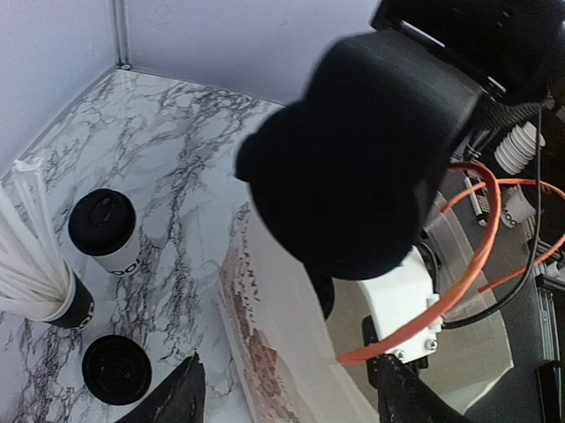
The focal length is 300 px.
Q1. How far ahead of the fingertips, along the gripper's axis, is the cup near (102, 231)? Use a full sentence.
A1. The cup near (102, 231) lies ahead of the gripper tips, along the gripper axis, by 196 mm.

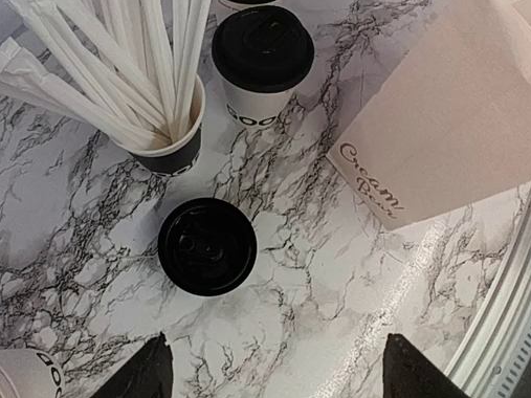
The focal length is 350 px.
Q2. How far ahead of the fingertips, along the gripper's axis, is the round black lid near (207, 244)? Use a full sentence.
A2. The round black lid near (207, 244) lies ahead of the gripper tips, along the gripper axis, by 205 mm.

